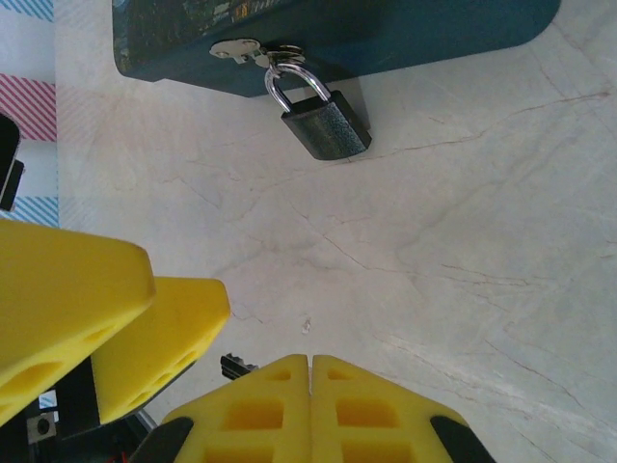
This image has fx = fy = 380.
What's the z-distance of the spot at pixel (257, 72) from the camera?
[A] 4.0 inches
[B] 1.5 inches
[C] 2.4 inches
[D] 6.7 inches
[D] 6.7 inches

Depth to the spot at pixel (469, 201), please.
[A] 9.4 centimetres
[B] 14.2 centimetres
[B] 14.2 centimetres

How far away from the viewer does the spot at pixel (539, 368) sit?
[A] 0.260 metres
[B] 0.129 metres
[B] 0.129 metres

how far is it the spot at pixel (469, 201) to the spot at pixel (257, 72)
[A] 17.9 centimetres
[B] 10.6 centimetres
[B] 10.6 centimetres

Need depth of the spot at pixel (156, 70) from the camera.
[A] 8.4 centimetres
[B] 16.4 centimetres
[B] 16.4 centimetres

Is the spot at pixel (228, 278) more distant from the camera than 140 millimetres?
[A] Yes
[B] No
[A] Yes

